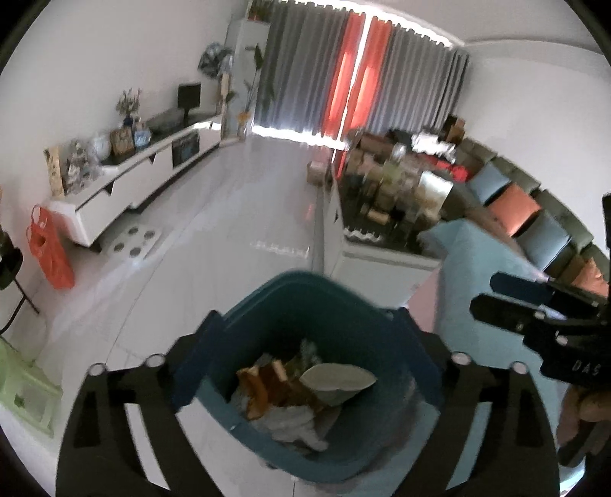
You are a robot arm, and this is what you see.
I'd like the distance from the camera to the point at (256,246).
The z-distance from the camera to the point at (256,246) is 4.5 feet.

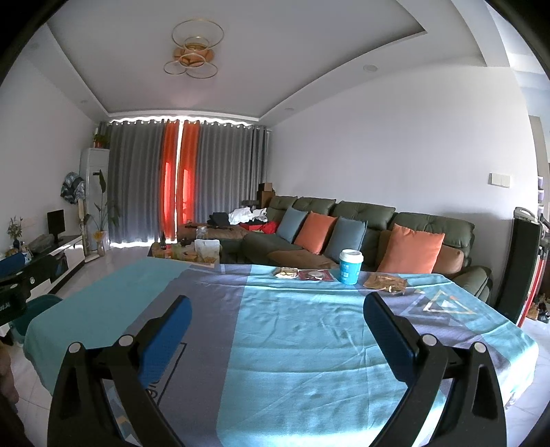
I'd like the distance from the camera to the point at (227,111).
The z-distance from the camera to the point at (227,111) is 11.2 feet.

